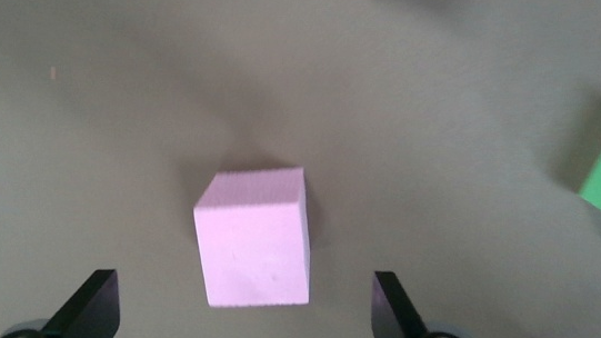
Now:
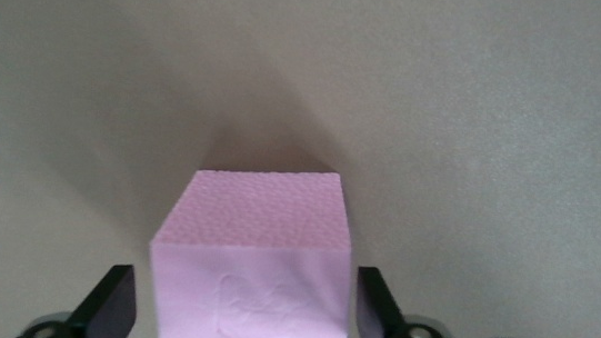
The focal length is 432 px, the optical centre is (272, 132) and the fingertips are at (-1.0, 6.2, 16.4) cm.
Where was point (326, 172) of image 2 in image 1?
[295, 167]
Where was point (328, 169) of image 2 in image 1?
[296, 165]
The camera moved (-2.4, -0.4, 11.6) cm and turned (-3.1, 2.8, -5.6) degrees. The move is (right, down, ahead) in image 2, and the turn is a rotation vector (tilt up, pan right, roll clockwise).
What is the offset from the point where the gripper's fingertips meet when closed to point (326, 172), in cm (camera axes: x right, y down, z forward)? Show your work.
Same point in image 1: (295, 167)
Lens distortion: small
Without the rotation = (295, 167) rotated by (3.1, -2.8, 5.6) degrees = (271, 145)
Disparity in x = 271 - 326 = -55 px
Pixels from centre = 271 - 272 = -1 px
Depth = (focal length * move right - pixels from centre * move ahead) / disparity = (432 * (-2.4) - (-1) * 11.6) / (-55) = (-1036.8 - (-11.6)) / (-55) = -1025.2 / (-55) = 18.6 cm
Right of the camera = (x - centre x) * depth / focal length = (326 - 272) * 18.6 / 432 = 2.3 cm
Down from the camera = (y - centre y) * depth / focal length = (172 - 132) * 18.6 / 432 = 1.7 cm
From the fingertips = (right, down, depth) - fingertips = (2.3, 1.7, 18.6) - (-1.0, 6.2, 16.4) = (3.3, -4.5, 2.2) cm
If I closed now, would that point be between the fingertips? no
